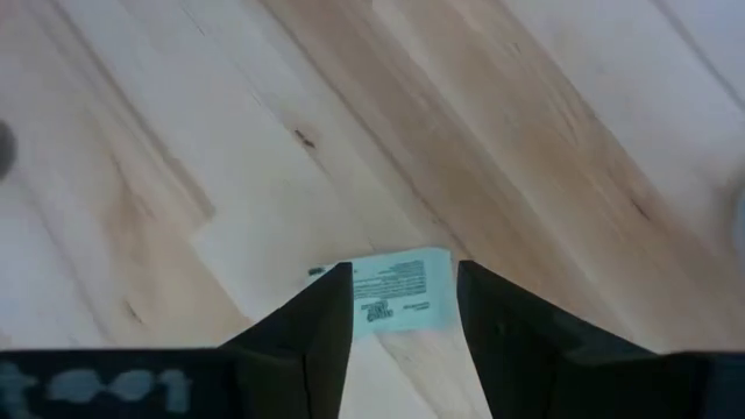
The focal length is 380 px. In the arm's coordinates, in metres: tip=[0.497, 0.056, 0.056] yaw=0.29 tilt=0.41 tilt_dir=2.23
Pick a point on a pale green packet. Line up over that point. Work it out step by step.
Pale green packet: at (404, 285)
Where the gripper would land: (418, 261)
Gap right in the picture ≈ -0.006 m
Gap up in the picture ≈ -0.011 m
Picture right, in the arm's axes = (cos(yaw), sin(yaw)) = (cos(0.29), sin(0.29)) = (0.958, 0.286)
Picture up, in the arm's axes = (-sin(yaw), cos(yaw)) = (-0.286, 0.958)
Move = gap right * picture right + gap up * picture up = -0.006 * (0.958, 0.286) + (-0.011) * (-0.286, 0.958) = (-0.003, -0.012) m
Goal = tip + move = (0.497, 0.056) + (-0.003, -0.012) = (0.494, 0.044) m
Length of the move = sqrt((-0.003)^2 + (-0.012)^2) = 0.012 m
Lined up to begin with (within 0.02 m)? 0.012 < 0.02, so yes
